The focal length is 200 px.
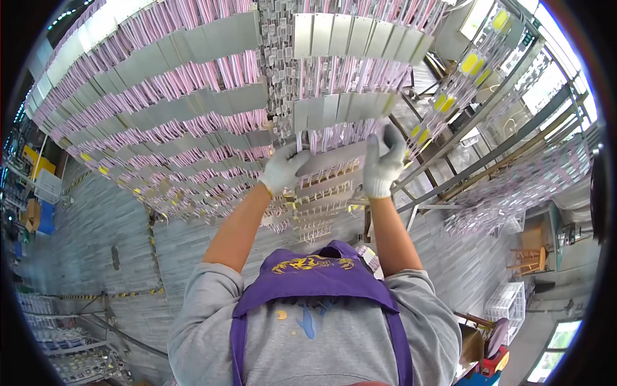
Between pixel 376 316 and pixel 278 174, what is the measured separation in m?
0.324

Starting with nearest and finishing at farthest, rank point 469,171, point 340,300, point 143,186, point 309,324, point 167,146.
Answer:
point 309,324, point 340,300, point 167,146, point 469,171, point 143,186

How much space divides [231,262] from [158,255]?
1.430m

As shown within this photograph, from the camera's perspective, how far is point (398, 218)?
15.08 inches

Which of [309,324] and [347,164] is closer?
[309,324]

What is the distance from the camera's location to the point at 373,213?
41.4 cm

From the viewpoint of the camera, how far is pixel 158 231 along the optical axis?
127.2 cm

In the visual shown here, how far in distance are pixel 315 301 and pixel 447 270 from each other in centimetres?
177.9

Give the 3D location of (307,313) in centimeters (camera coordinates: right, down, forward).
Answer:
(0.3, 15.4, 22.6)

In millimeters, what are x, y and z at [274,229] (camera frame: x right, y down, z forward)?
(-228, 246, 1424)

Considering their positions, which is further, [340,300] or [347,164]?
[347,164]

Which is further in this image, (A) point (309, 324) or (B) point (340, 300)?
(B) point (340, 300)

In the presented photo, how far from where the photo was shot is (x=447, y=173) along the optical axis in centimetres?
164.4

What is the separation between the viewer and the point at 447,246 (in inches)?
56.19

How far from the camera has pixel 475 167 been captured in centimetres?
65.5

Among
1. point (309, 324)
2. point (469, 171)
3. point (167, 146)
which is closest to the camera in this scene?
point (309, 324)

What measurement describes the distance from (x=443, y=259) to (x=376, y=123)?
1.575m

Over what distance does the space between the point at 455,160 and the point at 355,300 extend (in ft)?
7.587

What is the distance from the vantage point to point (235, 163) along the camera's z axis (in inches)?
26.07

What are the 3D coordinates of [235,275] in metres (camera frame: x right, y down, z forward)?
(-0.127, 0.147, 0.327)

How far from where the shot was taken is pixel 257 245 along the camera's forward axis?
1443 mm

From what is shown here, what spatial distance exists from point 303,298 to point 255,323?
3.06 inches

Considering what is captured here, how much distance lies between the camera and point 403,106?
185.1cm
